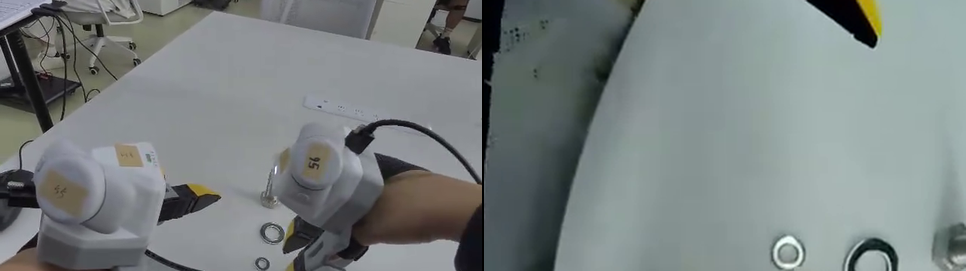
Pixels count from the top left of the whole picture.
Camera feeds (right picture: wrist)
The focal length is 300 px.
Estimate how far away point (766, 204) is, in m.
0.166
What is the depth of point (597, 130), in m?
0.183
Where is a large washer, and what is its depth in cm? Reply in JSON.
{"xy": [872, 267], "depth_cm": 15.2}
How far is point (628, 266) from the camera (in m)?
0.157
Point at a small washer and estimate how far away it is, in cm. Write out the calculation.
Pixel: (788, 252)
Edge pixels: (787, 234), (787, 270)
Size in pixels = 270 - 234 = 36 px
True size ≈ 2.0 cm
Depth = focal length * true size / size in pixels = 300 * 2.0 / 36 = 16.7 cm
